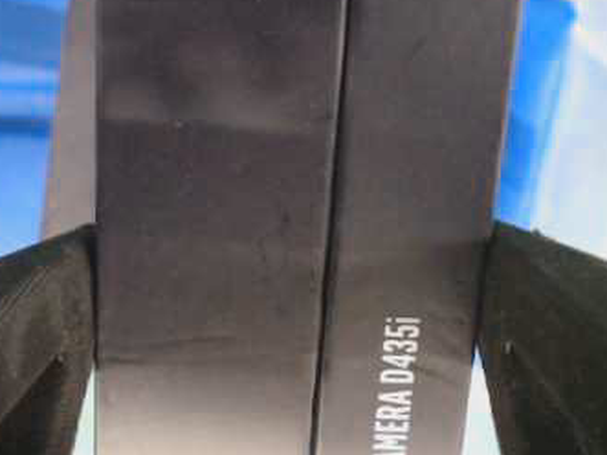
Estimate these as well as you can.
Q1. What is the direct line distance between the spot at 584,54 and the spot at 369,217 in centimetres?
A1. 29.4

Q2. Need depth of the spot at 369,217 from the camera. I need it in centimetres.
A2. 13.9

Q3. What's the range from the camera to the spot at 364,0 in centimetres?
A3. 13.0

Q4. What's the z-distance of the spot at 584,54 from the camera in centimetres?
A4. 41.3

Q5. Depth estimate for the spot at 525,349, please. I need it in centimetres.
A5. 12.9

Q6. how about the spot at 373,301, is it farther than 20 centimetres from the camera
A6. Nope

